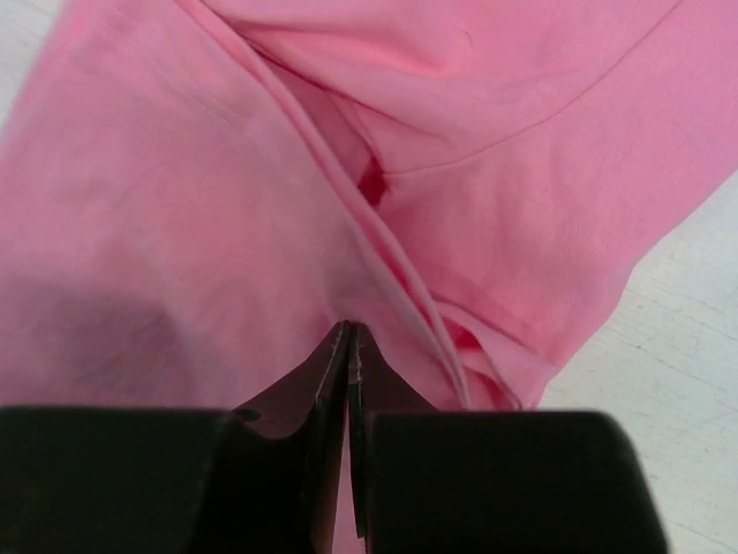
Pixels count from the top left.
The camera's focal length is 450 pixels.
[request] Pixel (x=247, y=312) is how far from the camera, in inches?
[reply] 6.6 inches
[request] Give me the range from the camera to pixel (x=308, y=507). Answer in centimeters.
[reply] 6.2 centimeters
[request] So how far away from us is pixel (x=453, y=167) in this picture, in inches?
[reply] 6.0 inches
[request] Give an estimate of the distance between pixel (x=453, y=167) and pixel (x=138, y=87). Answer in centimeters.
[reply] 11.2 centimeters
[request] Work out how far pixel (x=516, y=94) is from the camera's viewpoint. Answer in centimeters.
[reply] 14.8 centimeters
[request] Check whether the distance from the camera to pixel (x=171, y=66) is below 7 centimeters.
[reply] no
